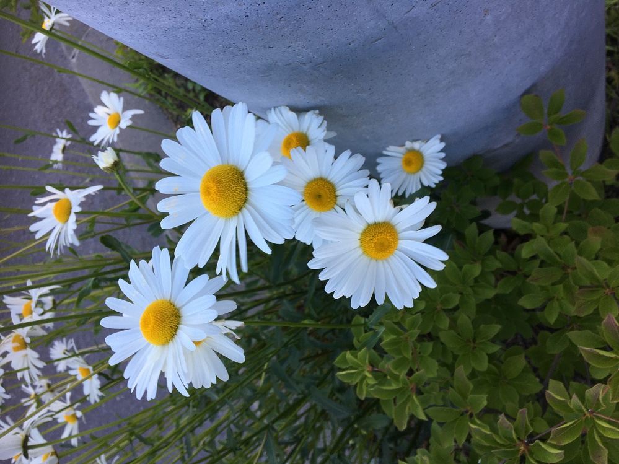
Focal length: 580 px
[INFO] grip width for the white daisy flower at x=224, y=190: 68 mm
[INFO] grip width for the yellow disc floret at x=223, y=191: 22 mm
